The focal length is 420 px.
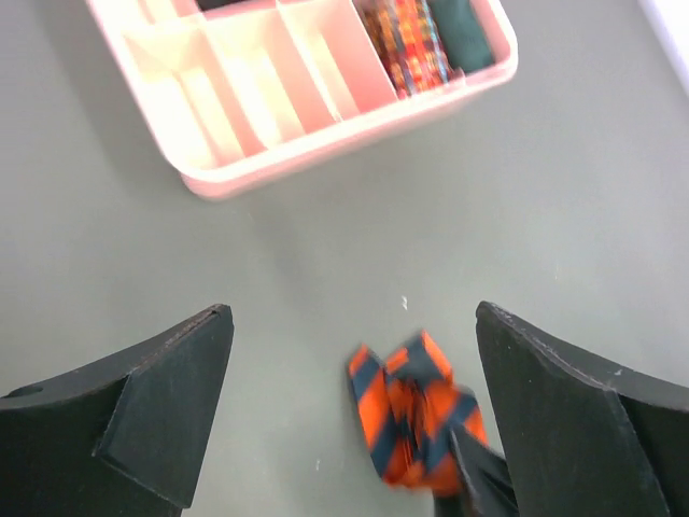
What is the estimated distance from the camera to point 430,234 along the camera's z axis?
41.0 cm

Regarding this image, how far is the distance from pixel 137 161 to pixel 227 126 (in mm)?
80

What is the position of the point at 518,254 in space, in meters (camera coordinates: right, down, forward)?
(0.179, -0.010, 0.436)

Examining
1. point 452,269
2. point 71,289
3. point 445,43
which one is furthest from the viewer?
point 452,269

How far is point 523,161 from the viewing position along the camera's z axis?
1.496ft

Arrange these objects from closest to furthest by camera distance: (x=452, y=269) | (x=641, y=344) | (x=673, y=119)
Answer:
1. (x=452, y=269)
2. (x=641, y=344)
3. (x=673, y=119)

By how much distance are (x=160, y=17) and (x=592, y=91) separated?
487 mm

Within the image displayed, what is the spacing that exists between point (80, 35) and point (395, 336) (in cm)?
37.9

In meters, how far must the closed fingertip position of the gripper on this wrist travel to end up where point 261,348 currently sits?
0.22

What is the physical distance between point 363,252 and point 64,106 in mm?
279

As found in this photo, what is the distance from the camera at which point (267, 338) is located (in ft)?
1.16

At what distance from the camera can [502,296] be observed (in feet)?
1.39

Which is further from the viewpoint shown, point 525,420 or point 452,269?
point 452,269

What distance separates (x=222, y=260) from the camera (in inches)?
13.81

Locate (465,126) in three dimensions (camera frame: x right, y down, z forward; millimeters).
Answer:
(125, -147, 441)

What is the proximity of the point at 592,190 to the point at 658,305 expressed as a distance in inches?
6.22

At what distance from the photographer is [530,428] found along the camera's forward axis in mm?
102

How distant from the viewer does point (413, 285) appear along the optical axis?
39.7cm

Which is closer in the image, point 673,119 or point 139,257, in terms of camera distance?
point 139,257

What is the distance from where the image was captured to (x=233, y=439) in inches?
13.08

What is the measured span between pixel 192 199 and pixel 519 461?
0.32 metres

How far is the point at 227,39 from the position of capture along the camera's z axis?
32.4 centimetres

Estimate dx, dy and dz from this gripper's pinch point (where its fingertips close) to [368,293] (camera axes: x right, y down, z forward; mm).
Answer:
(18, 8, 235)

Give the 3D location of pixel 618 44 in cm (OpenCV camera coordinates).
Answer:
(35.6, -29.0, 53.6)

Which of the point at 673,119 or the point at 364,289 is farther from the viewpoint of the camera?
the point at 673,119

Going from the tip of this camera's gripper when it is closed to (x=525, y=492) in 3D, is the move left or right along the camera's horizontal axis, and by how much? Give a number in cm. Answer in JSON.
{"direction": "right", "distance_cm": 4.5}

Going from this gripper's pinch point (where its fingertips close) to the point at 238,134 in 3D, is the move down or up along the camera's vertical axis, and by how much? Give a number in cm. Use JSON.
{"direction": "up", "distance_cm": 12.8}
